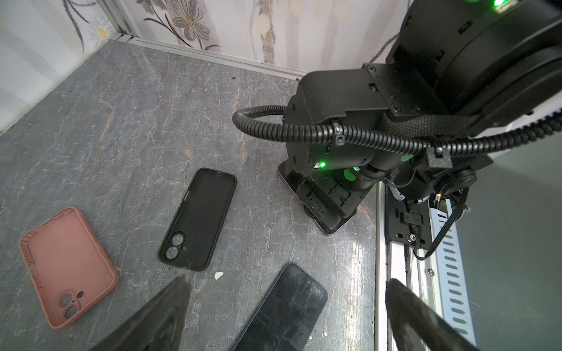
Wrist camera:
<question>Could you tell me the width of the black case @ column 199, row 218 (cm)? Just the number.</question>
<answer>8</answer>
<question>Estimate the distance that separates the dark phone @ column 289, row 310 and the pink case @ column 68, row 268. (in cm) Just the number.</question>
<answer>31</answer>
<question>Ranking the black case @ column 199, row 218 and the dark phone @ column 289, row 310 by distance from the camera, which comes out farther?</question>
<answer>black case</answer>
